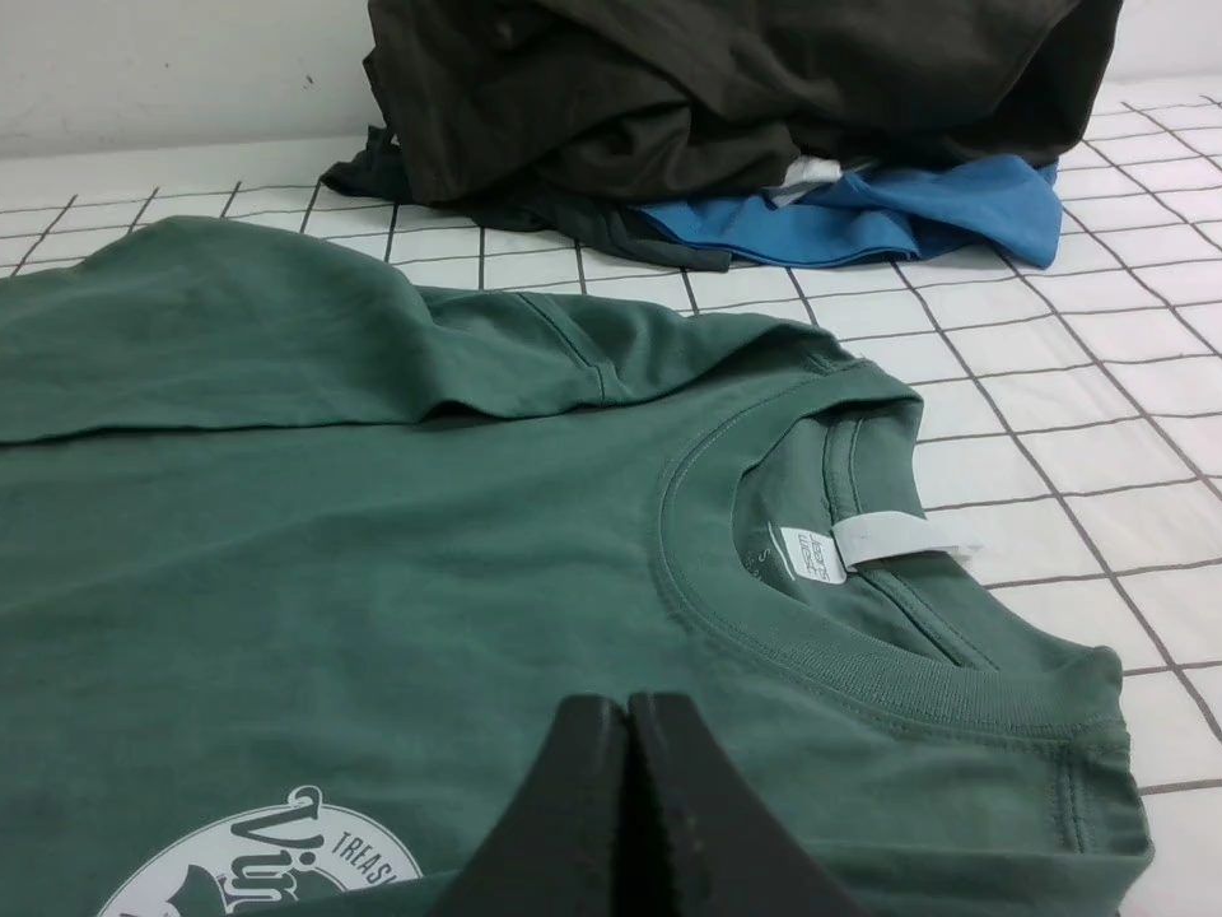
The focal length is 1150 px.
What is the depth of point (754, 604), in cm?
34.8
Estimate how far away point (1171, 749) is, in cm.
29.5
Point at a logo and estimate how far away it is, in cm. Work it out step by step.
Position in the image: (295, 851)
Edges: (128, 879), (383, 827)
Span in the image = √((383 − 128)² + (879 − 827)²) = 260 px
Actual span ≈ 6.3 cm
Depth = focal length × actual span / span in the image = 1150 × 6.3 / 260 = 27.9 cm
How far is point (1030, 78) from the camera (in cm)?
55.0
